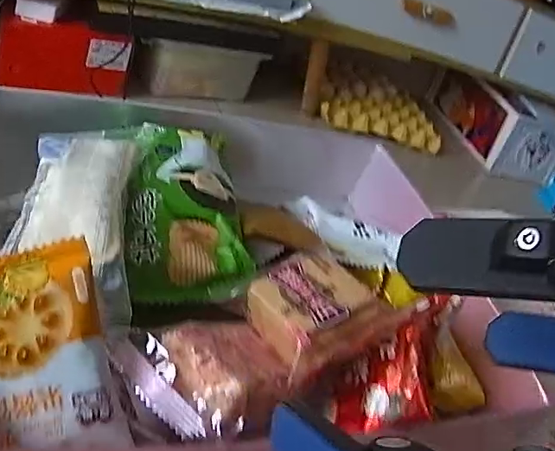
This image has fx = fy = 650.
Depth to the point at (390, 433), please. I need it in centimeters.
21.8
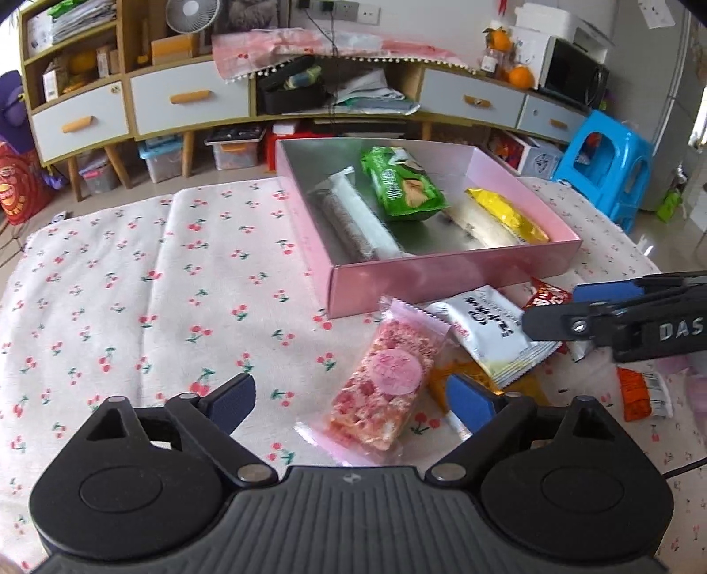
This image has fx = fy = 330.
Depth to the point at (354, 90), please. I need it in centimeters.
89.9
